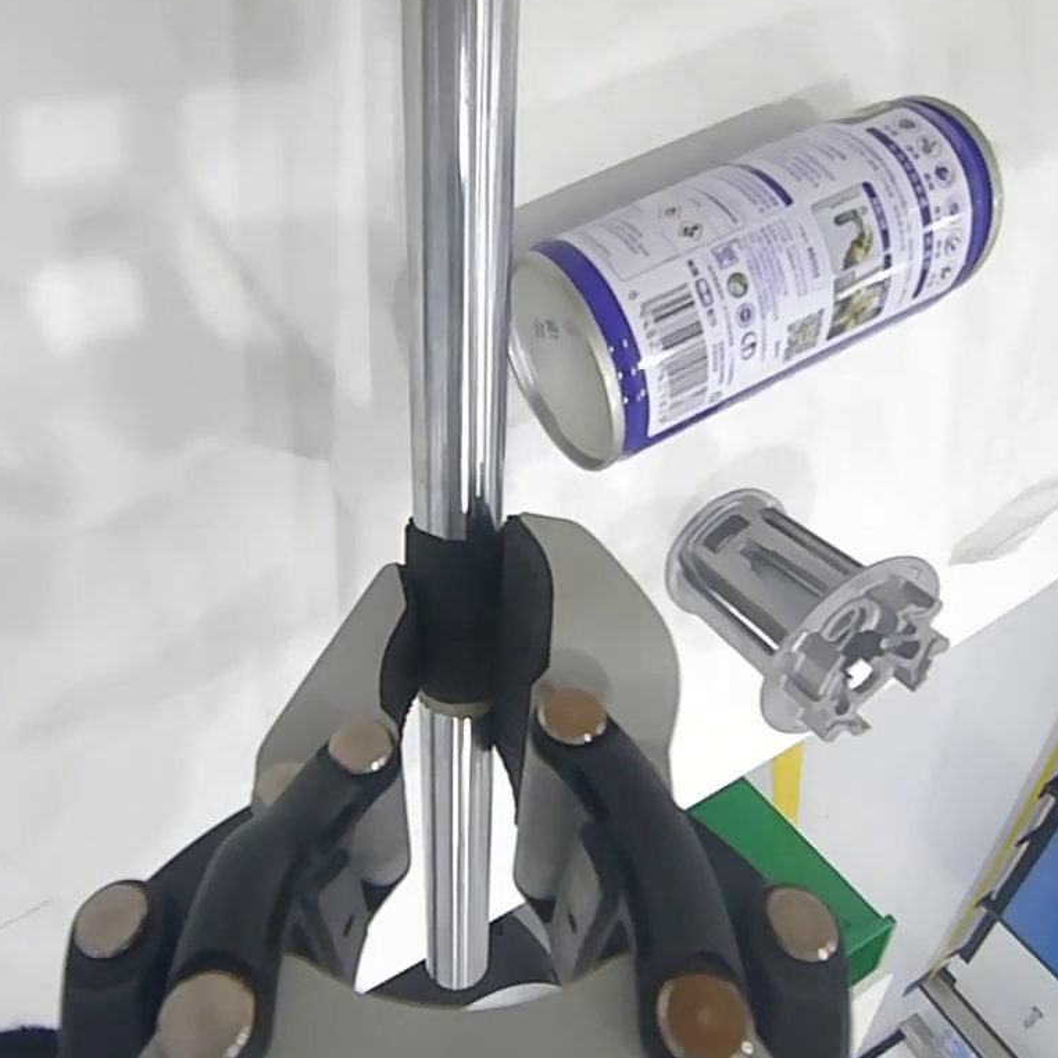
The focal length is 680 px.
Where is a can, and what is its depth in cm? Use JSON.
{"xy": [754, 278], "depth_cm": 11.9}
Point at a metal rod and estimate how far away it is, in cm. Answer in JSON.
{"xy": [461, 147], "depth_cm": 9.0}
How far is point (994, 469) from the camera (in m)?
0.260
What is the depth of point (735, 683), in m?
0.267
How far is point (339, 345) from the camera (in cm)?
14.0
